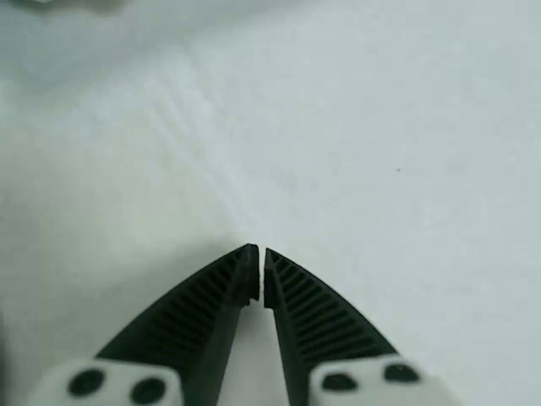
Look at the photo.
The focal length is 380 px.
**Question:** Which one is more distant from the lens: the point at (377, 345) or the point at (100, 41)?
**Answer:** the point at (100, 41)

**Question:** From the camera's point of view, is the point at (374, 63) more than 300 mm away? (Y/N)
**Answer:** N

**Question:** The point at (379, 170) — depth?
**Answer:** 140 mm

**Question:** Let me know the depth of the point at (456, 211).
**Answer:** 139 mm

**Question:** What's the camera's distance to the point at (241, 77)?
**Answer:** 143 mm

